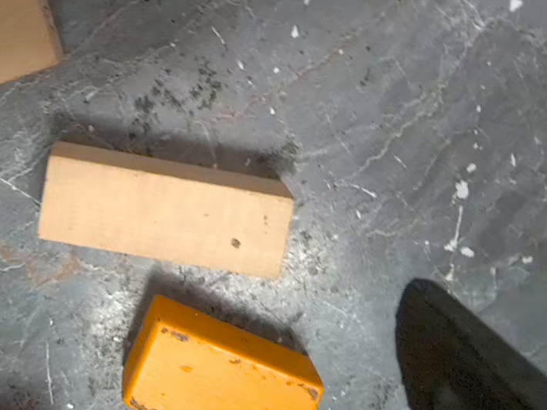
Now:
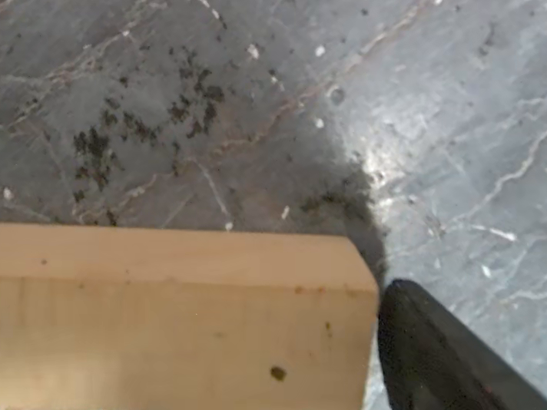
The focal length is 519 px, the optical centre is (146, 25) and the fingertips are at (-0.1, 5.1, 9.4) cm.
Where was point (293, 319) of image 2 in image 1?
[247, 210]
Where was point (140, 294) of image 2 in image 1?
[167, 185]
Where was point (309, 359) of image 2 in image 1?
[253, 237]
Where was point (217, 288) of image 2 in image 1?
[209, 187]
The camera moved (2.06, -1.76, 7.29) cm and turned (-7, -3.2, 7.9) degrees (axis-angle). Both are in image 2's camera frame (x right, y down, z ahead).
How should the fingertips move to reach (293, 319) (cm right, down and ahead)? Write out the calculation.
In image 1: (247, 210)
Lens distortion: small
Corrected for the turn = (247, 210) rotated by (7, 3.2, -7.9) degrees = (293, 126)
Parallax in y = 126 - 319 = -193 px
Pixels from centre = 126 - 25 = 101 px
Depth = (focal length * move down - pixels from centre * move ahead) / parallax = (519 * (-1.76) - 101 * 7.29) / (-193) = (-913.44 - 736.29) / (-193) = -1649.73 / (-193) = 8.5 cm
Right of the camera ≈ 2.4 cm
Down from the camera ≈ 4.5 cm
Offset = (right, down, depth) - fingertips = (2.4, 4.5, 8.5) - (-0.1, 5.1, 9.4) = (2.5, -0.6, -0.9) cm
Between the fingers? maybe
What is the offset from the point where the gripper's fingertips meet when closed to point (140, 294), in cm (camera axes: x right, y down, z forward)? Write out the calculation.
In image 1: (167, 185)
Lens distortion: small
Corrected for the turn = (167, 185) rotated by (7, 3.2, -7.9) degrees = (212, 112)
Parallax in y = 112 - 294 = -182 px
Pixels from centre = 112 - 25 = 87 px
Depth = (focal length * move down - pixels from centre * move ahead) / parallax = (519 * (-1.76) - 87 * 7.29) / (-182) = (-913.44 - 634.23) / (-182) = -1547.67 / (-182) = 8.5 cm
Right of the camera ≈ -0.1 cm
Down from the camera ≈ 4.1 cm
Offset = (right, down, depth) - fingertips = (-0.1, 4.1, 8.5) - (-0.1, 5.1, 9.4) = (0.0, -1.0, -0.9) cm
Between the fingers? maybe
